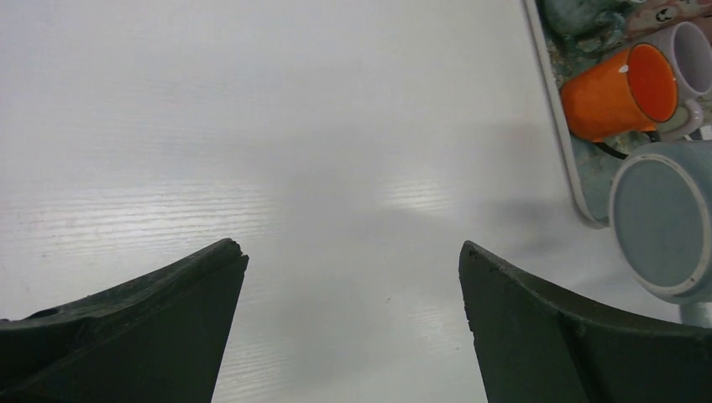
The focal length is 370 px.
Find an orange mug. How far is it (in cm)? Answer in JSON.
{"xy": [619, 98], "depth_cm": 38.0}
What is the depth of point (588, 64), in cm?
47.0
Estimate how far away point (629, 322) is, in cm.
6.7
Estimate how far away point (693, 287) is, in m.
0.213
